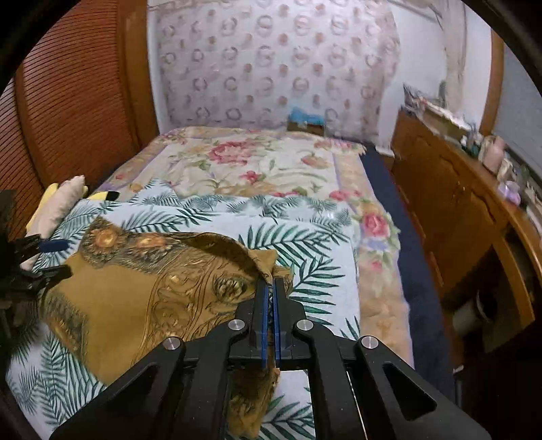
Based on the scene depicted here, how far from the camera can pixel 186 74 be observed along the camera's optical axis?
60.75 inches

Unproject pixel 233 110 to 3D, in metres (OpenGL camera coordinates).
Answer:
(-0.346, 1.170, -1.827)

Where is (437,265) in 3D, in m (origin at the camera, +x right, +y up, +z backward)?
(1.089, -0.227, -1.058)

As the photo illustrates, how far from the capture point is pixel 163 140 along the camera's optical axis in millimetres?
1233

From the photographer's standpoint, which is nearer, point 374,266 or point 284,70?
point 374,266

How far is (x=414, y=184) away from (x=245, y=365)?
6.066 ft

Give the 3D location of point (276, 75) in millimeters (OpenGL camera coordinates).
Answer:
(60, 1384, -1540)

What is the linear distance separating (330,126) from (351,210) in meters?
1.348

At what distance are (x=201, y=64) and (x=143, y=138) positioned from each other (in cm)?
99.4

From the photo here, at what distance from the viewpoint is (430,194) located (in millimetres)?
1207

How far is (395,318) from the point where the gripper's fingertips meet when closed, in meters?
0.591

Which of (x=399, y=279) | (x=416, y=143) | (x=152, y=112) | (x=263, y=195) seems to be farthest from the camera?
(x=152, y=112)

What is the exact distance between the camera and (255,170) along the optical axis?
3.376ft

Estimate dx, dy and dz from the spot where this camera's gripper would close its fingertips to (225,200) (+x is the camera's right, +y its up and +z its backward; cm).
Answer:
(-17.4, 15.7, -70.1)

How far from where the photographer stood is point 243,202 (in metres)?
0.816

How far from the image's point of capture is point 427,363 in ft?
1.348

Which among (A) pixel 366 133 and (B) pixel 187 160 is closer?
(B) pixel 187 160

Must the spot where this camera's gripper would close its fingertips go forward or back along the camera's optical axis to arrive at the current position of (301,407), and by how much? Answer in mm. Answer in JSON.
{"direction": "forward", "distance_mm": 64}

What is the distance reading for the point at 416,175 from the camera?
1.384 meters

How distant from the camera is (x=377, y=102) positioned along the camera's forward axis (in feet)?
5.053

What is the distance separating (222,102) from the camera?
1.767 metres

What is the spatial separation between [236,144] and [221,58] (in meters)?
1.076

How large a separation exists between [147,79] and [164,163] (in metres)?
1.243

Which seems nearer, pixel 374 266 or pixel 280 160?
pixel 374 266

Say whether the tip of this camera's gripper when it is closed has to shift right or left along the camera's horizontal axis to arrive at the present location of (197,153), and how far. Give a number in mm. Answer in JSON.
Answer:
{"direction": "left", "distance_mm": 418}

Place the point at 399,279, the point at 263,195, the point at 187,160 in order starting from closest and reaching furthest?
1. the point at 399,279
2. the point at 263,195
3. the point at 187,160

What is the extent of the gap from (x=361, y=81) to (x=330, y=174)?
1228 mm
